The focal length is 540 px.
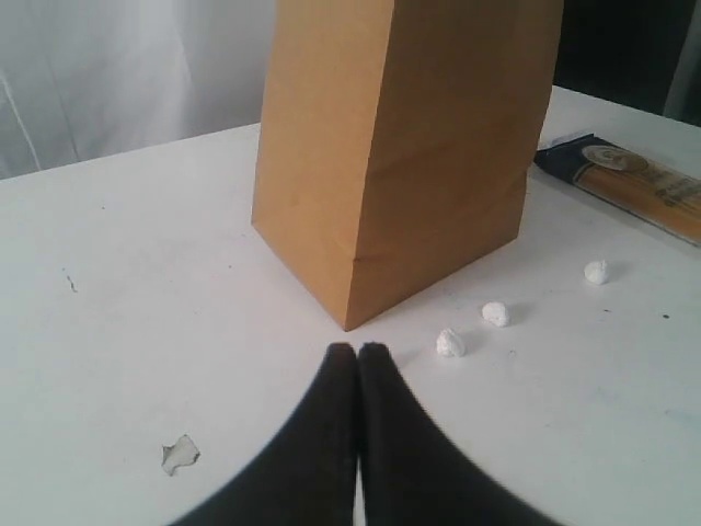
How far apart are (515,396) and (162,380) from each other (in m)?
0.23

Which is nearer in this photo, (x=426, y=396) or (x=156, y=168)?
(x=426, y=396)

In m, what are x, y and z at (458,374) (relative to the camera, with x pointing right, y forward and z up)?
(0.073, 0.361, -0.091)

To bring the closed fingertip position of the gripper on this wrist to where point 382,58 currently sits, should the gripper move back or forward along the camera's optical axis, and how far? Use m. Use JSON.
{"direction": "forward", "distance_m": 0.148}

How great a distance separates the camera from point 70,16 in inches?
26.73

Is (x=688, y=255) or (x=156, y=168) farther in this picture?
(x=156, y=168)

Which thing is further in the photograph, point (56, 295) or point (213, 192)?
point (213, 192)

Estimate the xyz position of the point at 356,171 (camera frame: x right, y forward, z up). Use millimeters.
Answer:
(4, 320, 40)

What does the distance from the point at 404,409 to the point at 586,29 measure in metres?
2.12

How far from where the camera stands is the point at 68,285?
0.45m

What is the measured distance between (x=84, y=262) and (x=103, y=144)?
348mm

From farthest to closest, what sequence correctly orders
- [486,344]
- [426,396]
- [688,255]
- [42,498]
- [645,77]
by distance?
[645,77] > [688,255] > [486,344] > [426,396] > [42,498]

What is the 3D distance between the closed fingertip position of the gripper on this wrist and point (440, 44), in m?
0.22

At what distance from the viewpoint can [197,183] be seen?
0.62 metres

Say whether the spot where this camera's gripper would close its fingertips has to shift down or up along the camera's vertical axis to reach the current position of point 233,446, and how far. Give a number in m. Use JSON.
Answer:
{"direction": "down", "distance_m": 0.088}

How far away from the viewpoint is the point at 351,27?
0.28 metres

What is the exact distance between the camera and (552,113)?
0.80 metres

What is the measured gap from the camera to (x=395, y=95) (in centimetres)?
28.7

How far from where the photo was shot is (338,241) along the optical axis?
0.36m

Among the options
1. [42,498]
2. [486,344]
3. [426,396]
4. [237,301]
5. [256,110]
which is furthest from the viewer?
[256,110]

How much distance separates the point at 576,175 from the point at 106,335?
485 millimetres

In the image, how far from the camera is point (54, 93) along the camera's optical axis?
0.71 metres

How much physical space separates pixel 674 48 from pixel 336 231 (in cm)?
227.1

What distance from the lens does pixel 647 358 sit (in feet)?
1.22

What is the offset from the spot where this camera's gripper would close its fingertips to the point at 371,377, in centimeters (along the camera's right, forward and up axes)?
(0.2, -2.2, 0.7)

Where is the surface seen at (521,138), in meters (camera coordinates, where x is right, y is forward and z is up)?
(0.137, 0.431, 0.079)

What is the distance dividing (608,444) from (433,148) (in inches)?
7.97
